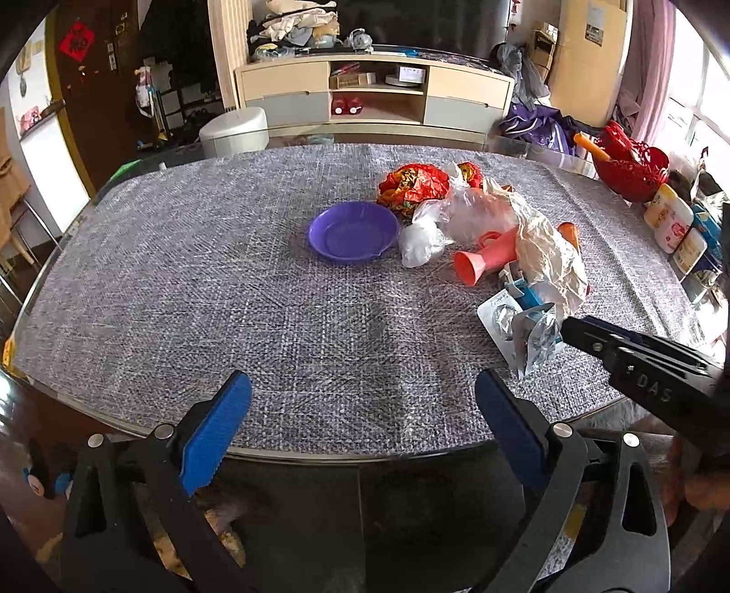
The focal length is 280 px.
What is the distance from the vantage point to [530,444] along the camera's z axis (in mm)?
62

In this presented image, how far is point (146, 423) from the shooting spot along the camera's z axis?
0.14 meters

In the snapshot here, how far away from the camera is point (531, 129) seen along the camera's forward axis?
1.19 m

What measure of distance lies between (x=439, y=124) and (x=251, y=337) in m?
1.55

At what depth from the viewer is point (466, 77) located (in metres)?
1.06

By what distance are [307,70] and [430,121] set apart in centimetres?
71.3

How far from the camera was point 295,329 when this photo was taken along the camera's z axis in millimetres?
190

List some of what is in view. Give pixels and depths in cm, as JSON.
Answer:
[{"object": "table", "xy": [183, 283], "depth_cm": 21.3}]

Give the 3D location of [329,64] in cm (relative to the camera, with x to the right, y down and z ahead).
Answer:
(-18.6, -116.8, 107.0)

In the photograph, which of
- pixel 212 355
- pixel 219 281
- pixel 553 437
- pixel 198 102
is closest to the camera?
pixel 553 437

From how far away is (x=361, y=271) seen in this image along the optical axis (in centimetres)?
22.5

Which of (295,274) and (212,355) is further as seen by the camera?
(295,274)

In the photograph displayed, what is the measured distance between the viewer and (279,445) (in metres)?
0.14

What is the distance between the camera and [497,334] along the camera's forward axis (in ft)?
0.59

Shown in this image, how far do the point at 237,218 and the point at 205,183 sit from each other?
0.403 feet

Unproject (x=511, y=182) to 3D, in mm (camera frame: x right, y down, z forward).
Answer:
(206, -157, 336)

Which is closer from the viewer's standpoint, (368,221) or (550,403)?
(550,403)

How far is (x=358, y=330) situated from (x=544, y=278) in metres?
0.15
